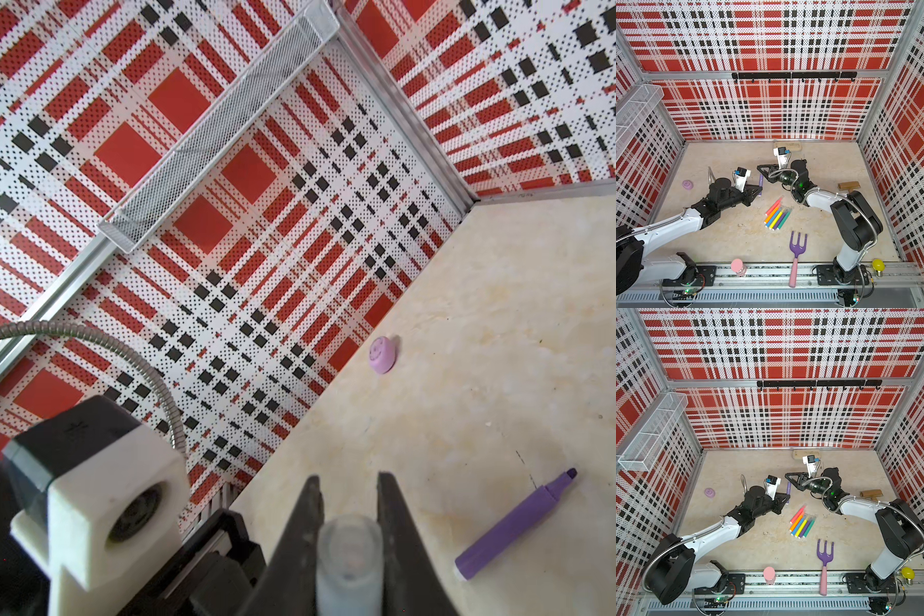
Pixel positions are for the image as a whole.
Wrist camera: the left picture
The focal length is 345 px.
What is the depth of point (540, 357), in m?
0.362
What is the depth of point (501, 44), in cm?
45.1
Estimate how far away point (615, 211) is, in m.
0.416
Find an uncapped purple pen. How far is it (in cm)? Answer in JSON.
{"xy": [515, 524], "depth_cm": 27.1}
